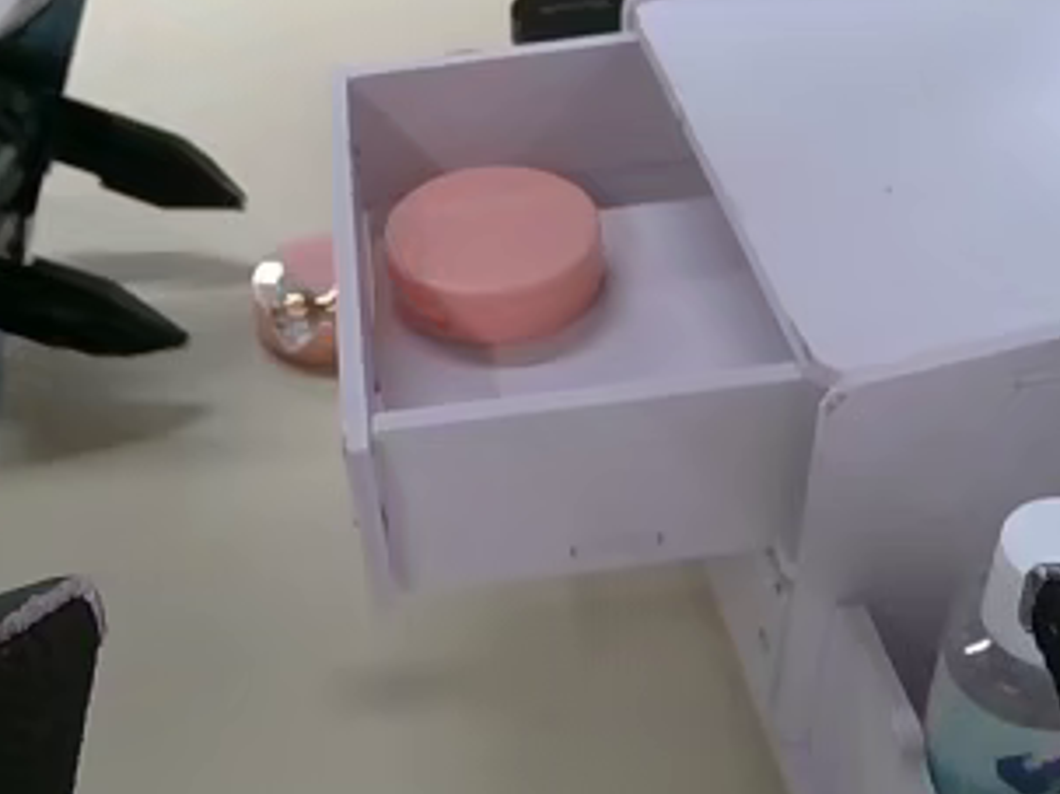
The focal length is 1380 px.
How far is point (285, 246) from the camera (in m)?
0.493
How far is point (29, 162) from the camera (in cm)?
43.4
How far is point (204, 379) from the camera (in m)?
0.453
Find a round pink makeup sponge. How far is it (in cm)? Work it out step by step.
Pixel: (495, 260)
Endpoints: (386, 257), (603, 257)
Apparent size = 603 - 386 = 217 px
Physical size ~ 5.2 cm
Distance from the camera = focal length * physical size / apparent size = 1380 * 5.2 / 217 = 33.1 cm
